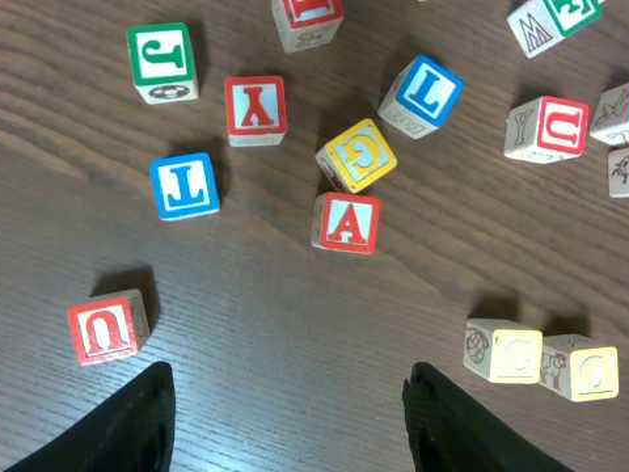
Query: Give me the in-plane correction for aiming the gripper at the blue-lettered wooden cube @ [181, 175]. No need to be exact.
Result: Just 5 cm to the left and 1 cm up.
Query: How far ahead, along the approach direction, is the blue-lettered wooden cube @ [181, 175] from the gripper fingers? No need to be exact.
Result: 14 cm from the fingertips.
